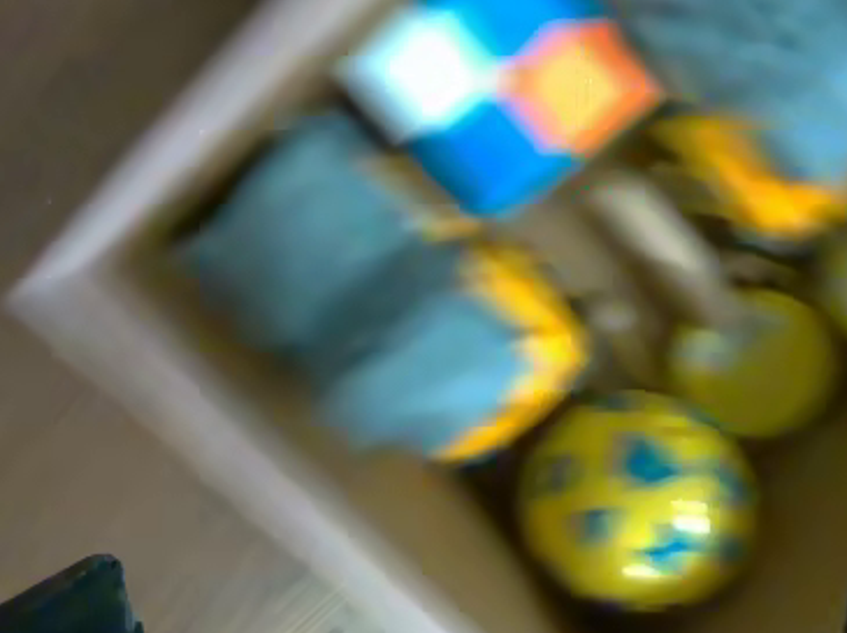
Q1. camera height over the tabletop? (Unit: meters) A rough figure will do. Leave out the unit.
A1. 0.24

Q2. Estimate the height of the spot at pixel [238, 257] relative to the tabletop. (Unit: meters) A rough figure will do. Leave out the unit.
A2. 0.07

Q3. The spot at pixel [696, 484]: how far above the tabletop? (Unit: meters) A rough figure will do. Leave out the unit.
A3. 0.06

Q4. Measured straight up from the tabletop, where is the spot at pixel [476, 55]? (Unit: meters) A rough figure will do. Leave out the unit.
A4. 0.05

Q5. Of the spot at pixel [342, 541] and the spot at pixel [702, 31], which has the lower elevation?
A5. spot at pixel [702, 31]

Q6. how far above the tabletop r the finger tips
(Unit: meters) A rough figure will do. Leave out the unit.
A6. 0.16

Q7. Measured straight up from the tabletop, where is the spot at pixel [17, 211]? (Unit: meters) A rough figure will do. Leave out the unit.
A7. 0.00

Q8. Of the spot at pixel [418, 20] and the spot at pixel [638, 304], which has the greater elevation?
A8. spot at pixel [418, 20]

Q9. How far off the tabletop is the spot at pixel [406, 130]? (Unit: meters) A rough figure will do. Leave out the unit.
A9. 0.05

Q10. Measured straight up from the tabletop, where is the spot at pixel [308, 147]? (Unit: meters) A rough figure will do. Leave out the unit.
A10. 0.06

